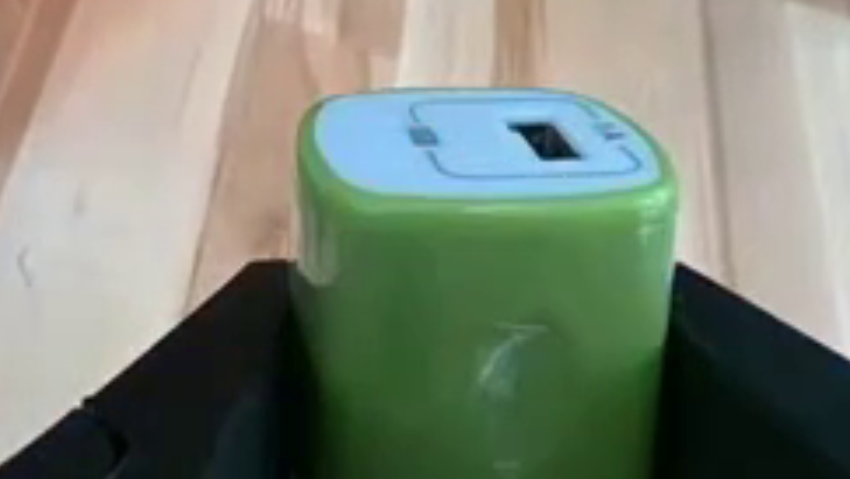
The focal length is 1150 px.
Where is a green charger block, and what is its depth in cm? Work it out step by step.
Location: (487, 201)
Endpoints: (306, 347), (662, 347)
Span in pixels = 662 - 306 = 356 px
Physical span: about 2.7 cm
Depth = focal length * physical span / span in pixels = 1150 * 2.7 / 356 = 8.7 cm
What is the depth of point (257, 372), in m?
0.083
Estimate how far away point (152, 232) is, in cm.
26.3
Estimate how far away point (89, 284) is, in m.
0.251
